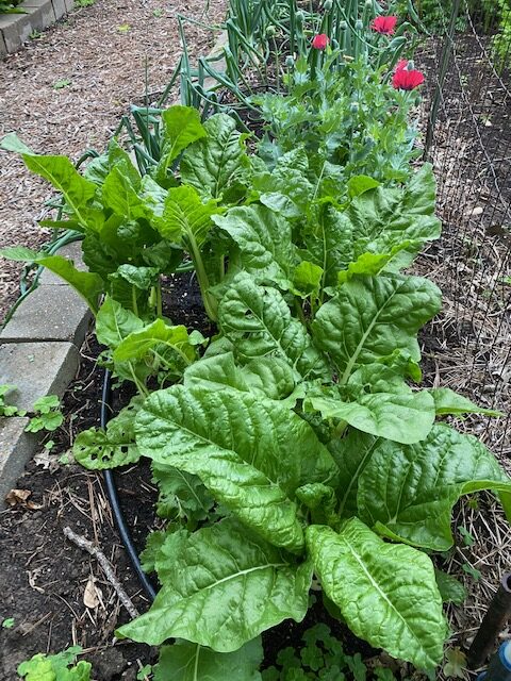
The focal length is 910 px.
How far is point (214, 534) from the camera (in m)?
1.254
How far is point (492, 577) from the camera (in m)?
1.456
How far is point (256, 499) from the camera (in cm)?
120.2
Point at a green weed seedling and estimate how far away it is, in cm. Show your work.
Location: (55, 667)
Endpoints: (18, 669), (91, 665)
Span in the image = sqrt((91 - 18)^2 + (669 - 665)^2) = 73 px
True span: about 10.3 cm
Depth = focal length * true span / span in the image = 910 * 10.3 / 73 = 128.4 cm
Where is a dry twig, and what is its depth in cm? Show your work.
Location: (103, 567)
Endpoints: (68, 527), (137, 616)
Span in the image = sqrt((137 - 68)^2 + (616 - 527)^2) = 113 px
True span: about 18.2 cm
Depth = focal length * true span / span in the image = 910 * 18.2 / 113 = 146.6 cm
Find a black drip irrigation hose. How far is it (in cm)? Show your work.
Location: (116, 497)
Endpoints: (105, 371), (150, 599)
Span in the image = sqrt((150 - 105)^2 + (599 - 371)^2) = 232 px
True span: about 38.2 cm
Depth = focal length * true span / span in the image = 910 * 38.2 / 232 = 149.8 cm
